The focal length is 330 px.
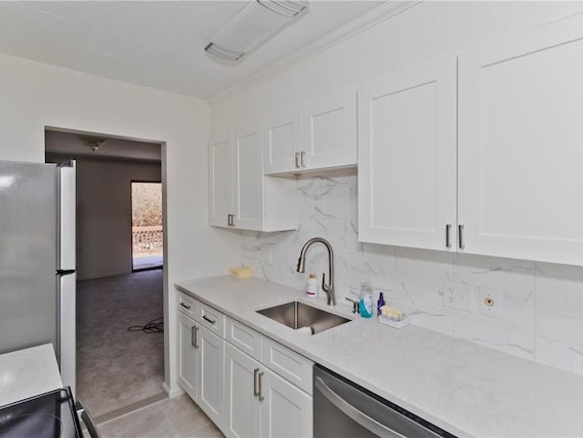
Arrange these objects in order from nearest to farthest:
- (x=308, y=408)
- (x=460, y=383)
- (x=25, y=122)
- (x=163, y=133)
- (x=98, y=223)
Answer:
1. (x=460, y=383)
2. (x=308, y=408)
3. (x=25, y=122)
4. (x=163, y=133)
5. (x=98, y=223)

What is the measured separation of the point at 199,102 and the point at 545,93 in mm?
2436

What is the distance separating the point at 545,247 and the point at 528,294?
0.35m

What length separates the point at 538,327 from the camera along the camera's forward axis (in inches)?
51.4

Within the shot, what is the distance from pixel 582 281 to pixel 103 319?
496 cm

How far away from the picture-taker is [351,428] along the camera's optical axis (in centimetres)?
125

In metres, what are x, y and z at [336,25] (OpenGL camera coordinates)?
(0.23, 1.02, -1.72)

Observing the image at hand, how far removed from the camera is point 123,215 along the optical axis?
698 centimetres

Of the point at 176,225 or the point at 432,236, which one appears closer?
the point at 432,236

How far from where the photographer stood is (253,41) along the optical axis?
177cm

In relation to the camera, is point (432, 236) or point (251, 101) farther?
point (251, 101)

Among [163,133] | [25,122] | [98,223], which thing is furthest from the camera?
[98,223]

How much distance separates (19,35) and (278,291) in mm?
2154

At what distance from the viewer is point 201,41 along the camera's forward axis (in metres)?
1.84

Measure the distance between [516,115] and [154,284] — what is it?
640 centimetres

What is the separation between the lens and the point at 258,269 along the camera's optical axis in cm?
279

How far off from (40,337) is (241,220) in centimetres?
135

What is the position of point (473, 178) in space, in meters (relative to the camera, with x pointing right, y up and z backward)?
(0.66, 0.15, -1.22)

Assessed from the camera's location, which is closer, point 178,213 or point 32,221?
point 32,221

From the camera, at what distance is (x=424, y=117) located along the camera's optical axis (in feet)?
4.44

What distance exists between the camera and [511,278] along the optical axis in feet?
4.49

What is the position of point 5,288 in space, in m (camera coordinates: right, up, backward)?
(-1.34, -0.33, -1.47)

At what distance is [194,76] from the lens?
2327mm
